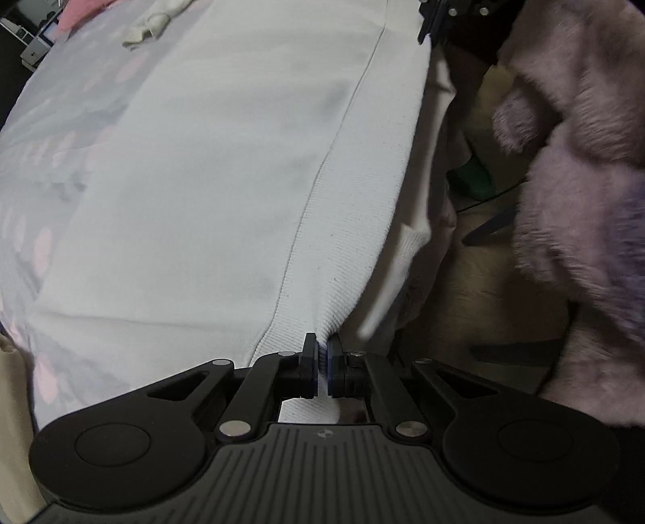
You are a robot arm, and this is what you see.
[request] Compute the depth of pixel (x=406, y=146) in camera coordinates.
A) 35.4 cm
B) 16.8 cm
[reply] B)
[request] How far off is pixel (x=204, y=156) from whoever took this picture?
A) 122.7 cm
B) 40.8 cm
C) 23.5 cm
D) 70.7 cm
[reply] C)
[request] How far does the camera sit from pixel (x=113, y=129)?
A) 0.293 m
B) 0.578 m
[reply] A)
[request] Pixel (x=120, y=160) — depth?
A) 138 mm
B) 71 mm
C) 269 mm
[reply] C)
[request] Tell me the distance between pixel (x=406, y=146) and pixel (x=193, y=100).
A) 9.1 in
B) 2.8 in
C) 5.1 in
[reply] A)
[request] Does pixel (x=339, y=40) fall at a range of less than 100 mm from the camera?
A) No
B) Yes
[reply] A)
